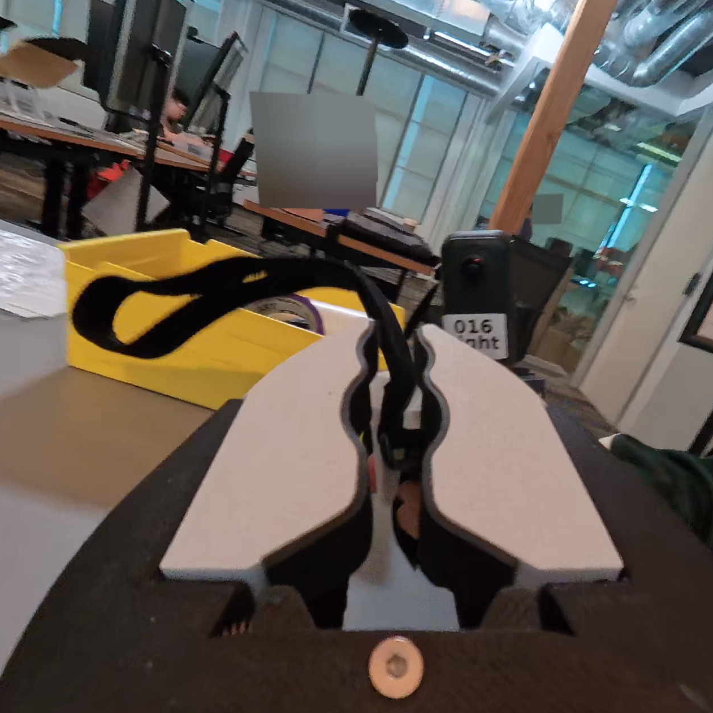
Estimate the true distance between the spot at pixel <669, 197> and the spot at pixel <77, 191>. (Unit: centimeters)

It comes to 426.8 cm.

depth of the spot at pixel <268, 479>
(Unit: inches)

Around 3.1 in.

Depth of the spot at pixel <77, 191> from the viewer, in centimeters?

Around 306.7 cm.

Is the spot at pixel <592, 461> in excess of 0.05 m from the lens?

Yep

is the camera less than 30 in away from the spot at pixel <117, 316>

Yep

